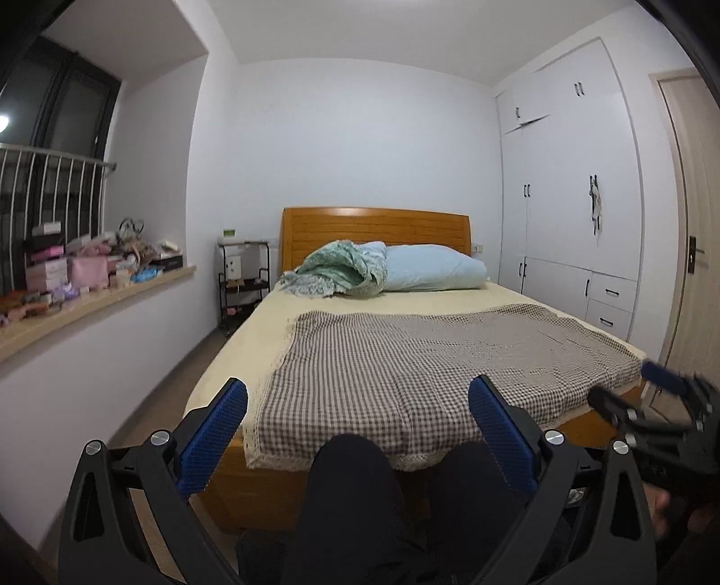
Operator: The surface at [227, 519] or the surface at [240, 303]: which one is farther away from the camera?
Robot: the surface at [240, 303]
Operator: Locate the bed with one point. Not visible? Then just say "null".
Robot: [342, 405]
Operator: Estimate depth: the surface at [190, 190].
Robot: 1.505 metres
